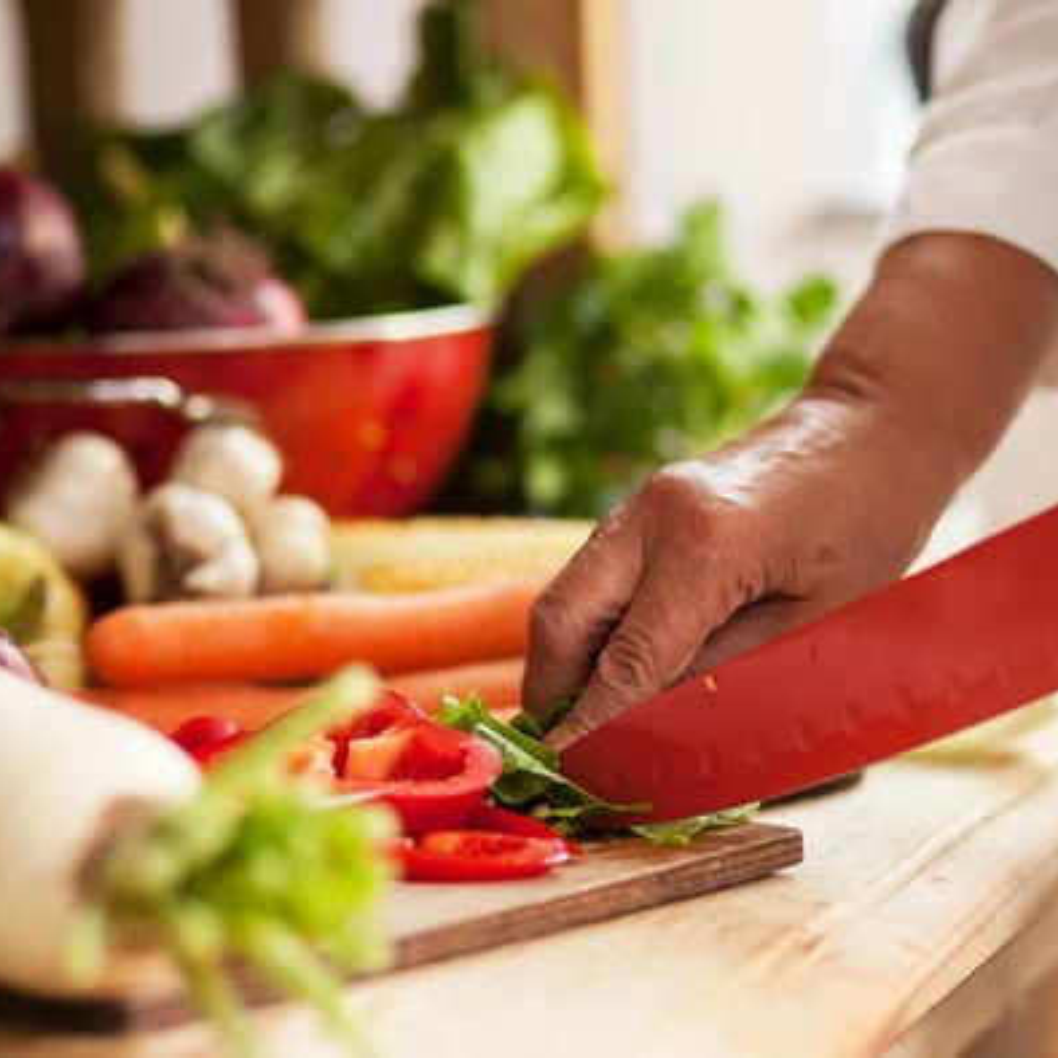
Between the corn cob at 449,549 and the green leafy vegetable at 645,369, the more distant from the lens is the green leafy vegetable.
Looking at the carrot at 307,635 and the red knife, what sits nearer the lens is the red knife.
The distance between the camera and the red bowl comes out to 4.2 ft.
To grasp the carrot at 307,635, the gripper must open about 0.1 ft.
